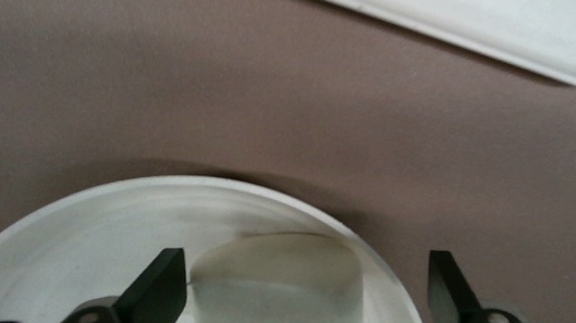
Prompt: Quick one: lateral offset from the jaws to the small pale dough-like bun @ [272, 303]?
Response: 10mm left

